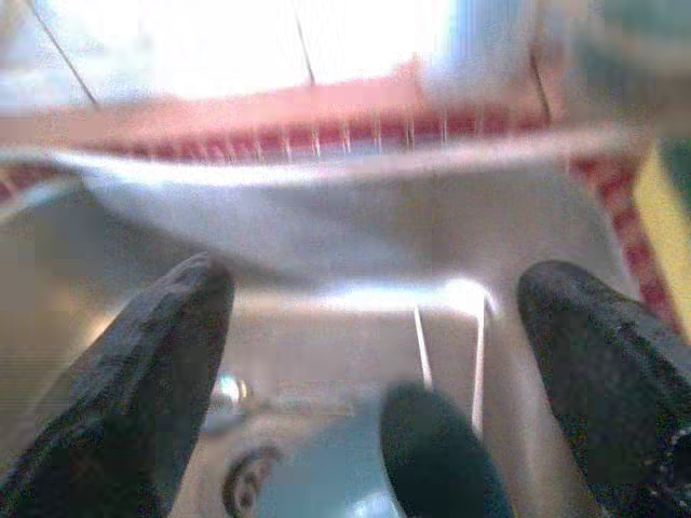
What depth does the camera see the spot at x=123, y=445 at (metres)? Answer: 0.057 metres.
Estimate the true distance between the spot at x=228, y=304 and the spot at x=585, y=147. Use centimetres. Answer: 19.2 centimetres.
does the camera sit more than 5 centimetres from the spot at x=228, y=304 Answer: Yes.
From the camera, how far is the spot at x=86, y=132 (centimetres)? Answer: 33.4 centimetres.
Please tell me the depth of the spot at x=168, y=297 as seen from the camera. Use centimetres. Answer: 7.5 centimetres.
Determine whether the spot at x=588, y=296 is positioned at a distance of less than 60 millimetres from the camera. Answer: No.
